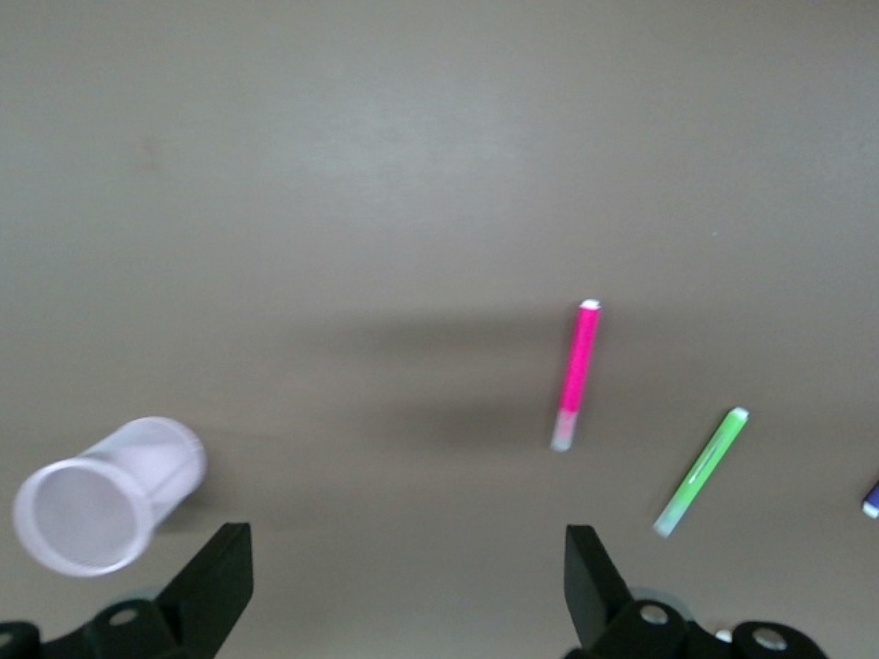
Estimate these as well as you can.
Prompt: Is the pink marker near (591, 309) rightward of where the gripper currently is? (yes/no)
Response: Yes

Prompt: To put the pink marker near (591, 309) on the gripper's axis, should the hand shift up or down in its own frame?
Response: Up

